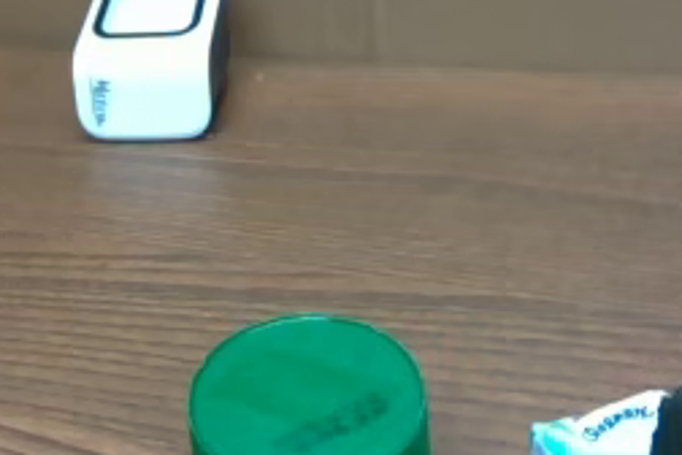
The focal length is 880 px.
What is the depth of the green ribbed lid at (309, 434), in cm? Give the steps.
True size: about 6.0 cm
Endpoints: (193, 434), (426, 434)
Size in the image = 426 - 193 = 233 px
Distance from the camera = focal length * true size / size in the image = 880 * 6.0 / 233 = 22.7 cm
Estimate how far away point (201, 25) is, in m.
0.557
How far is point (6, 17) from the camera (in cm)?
76.8
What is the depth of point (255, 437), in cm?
22.8
